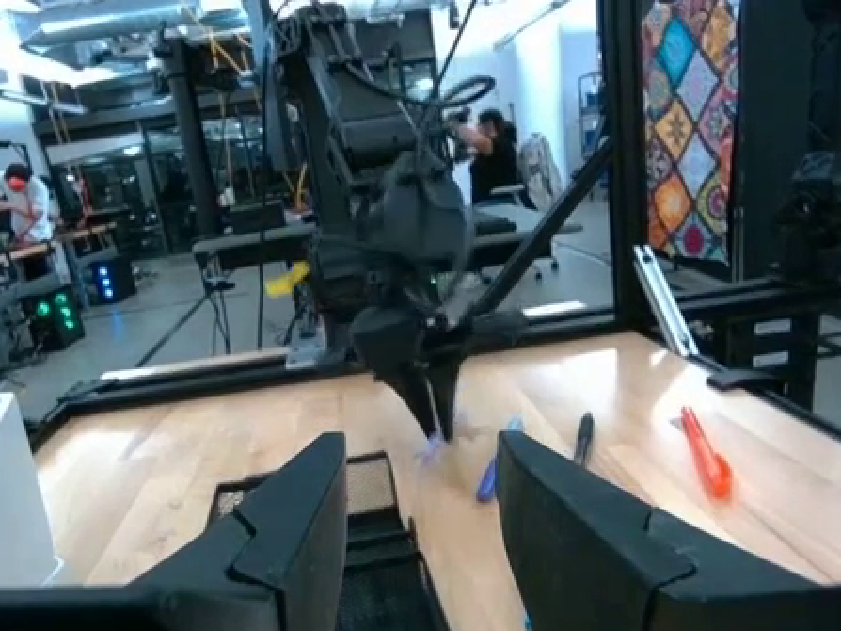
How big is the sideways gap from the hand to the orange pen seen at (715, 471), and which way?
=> right: 0.240 metres
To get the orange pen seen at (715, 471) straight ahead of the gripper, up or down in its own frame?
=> down
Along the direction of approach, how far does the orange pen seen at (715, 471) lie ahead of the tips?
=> 0.275 metres
